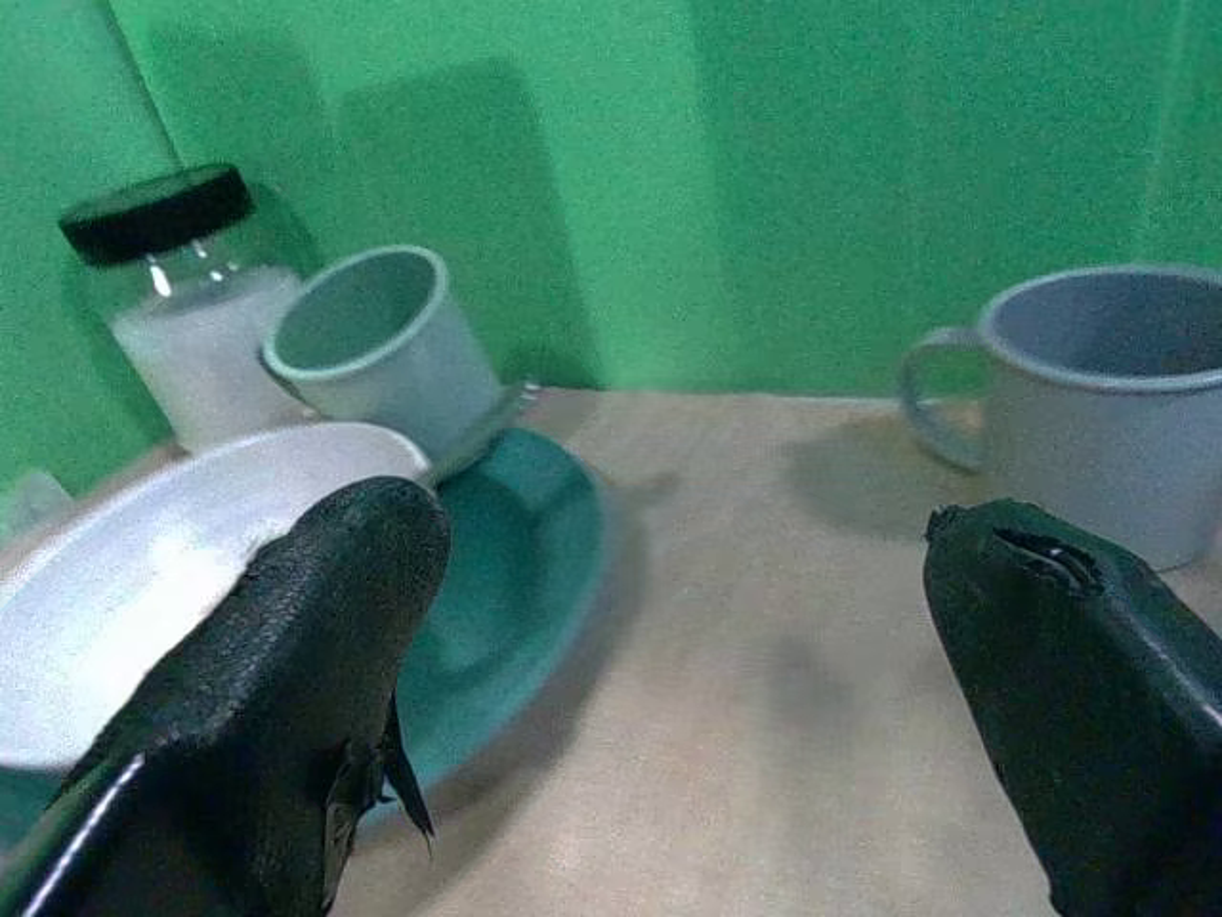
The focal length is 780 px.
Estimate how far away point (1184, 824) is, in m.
0.060
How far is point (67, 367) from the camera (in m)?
0.445
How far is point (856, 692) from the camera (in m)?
0.243
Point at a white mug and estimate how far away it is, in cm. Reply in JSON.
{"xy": [388, 348], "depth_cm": 29.2}
